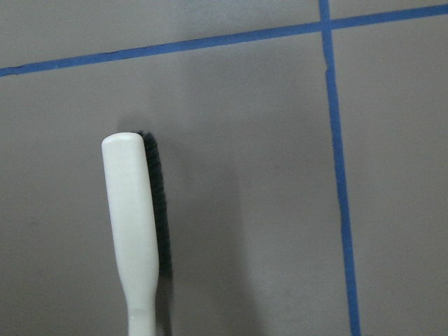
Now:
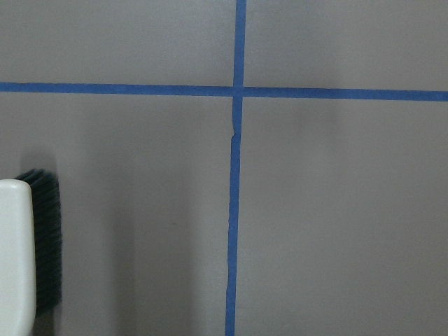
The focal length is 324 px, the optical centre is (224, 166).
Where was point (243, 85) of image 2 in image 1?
[331, 17]
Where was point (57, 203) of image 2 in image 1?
[159, 163]
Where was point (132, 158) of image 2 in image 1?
[228, 108]
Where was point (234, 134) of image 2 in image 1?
[327, 68]
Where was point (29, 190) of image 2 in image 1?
[142, 141]
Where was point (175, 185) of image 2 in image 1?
[274, 128]
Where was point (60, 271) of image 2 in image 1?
[168, 232]
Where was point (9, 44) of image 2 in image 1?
[96, 17]
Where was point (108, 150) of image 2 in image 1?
[202, 104]
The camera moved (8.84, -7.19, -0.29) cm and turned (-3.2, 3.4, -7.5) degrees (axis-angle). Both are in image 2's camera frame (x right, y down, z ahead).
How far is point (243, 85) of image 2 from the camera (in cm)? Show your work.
In image 1: (331, 17)
Lens distortion: small
Corrected for the turn = (331, 17) rotated by (3.2, -3.4, 7.5) degrees = (332, 12)
Shift in x = 332 - 243 = 89 px
Pixels from centre = 332 - 224 = 108 px
Depth = (focal length * move right - pixels from centre * move ahead) / shift = (324 * 8.84 - 108 * (-0.29)) / 89 = (2864.16 - (-31.32)) / 89 = 2895.48 / 89 = 32.5 cm
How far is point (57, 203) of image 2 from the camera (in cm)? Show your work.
In image 1: (159, 163)
Lens distortion: small
Corrected for the turn = (159, 163) rotated by (3.2, -3.4, 7.5) degrees = (141, 135)
Shift in x = 141 - 57 = 84 px
Pixels from centre = 141 - 224 = -83 px
Depth = (focal length * move right - pixels from centre * move ahead) / shift = (324 * 8.84 - (-83) * (-0.29)) / 84 = (2864.16 - 24.07) / 84 = 2840.09 / 84 = 33.8 cm
